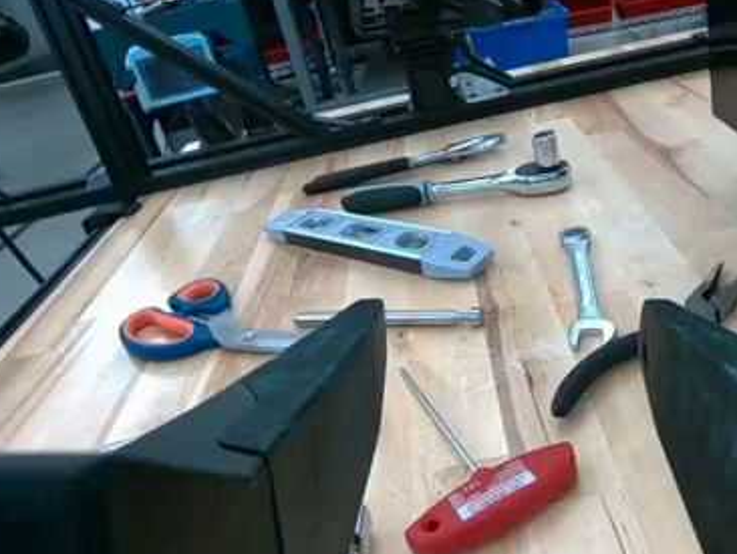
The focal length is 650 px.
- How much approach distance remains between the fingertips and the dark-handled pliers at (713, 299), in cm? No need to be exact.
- Still 22 centimetres.
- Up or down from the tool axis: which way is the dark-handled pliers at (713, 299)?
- It's down in the gripper's frame.
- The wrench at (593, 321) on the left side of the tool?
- nope
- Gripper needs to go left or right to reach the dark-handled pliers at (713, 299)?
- I'm going with right.
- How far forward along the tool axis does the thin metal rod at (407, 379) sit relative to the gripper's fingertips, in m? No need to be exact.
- Around 0.21 metres to go.
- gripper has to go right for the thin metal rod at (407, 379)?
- nope
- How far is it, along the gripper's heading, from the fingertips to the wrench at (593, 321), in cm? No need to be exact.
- 22 centimetres forward.
